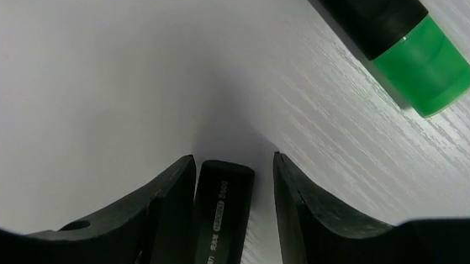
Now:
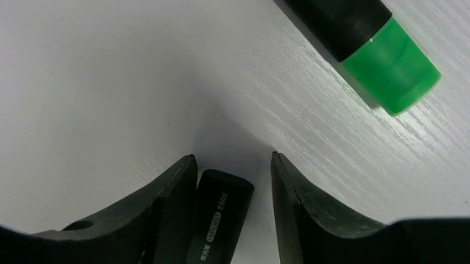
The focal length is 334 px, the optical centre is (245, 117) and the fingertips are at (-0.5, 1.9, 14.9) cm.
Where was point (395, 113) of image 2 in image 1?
[427, 115]
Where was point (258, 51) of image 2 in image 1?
[287, 48]
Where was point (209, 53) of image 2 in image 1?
[237, 48]
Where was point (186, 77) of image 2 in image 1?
[208, 75]
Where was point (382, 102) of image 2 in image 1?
[413, 103]
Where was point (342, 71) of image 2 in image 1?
[373, 70]
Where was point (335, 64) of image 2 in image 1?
[365, 62]
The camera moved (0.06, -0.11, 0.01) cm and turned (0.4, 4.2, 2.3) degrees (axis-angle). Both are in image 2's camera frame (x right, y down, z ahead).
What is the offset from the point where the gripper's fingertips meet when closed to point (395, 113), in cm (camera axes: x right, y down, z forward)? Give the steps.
Same point in image 1: (427, 115)
Lens distortion: small
With the camera's turn undone = (427, 115) rotated by (-0.4, -4.2, -2.3) degrees = (396, 111)
Parallax in y = 111 - 113 = -2 px, too small to triangulate
Estimated depth ≈ 13.4 cm
Right of the camera = (x - centre x) · depth / focal length = (395 - 245) · 13.4 / 334 = 6.0 cm
Down from the camera = (y - centre y) · depth / focal length = (113 - 117) · 13.4 / 334 = -0.2 cm
From the fingertips = (right, down, depth) - fingertips = (6.0, -0.2, 13.4) - (-0.5, 1.9, 14.9) = (6.5, -2.1, -1.5) cm
Between the fingers? no
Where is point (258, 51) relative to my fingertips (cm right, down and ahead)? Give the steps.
Same point in image 1: (287, 48)
Lens distortion: small
With the camera's turn undone = (287, 48) rotated by (-0.4, -4.2, -2.3) degrees = (260, 50)
Parallax in x = 260 - 258 = 2 px, too small to triangulate
Estimated depth ≈ 14.0 cm
Right of the camera = (x - centre x) · depth / focal length = (258 - 245) · 14.0 / 334 = 0.5 cm
Down from the camera = (y - centre y) · depth / focal length = (51 - 117) · 14.0 / 334 = -2.8 cm
From the fingertips = (right, down, depth) - fingertips = (0.5, -2.8, 14.0) - (-0.5, 1.9, 14.9) = (1.0, -4.7, -0.9) cm
Between the fingers? no
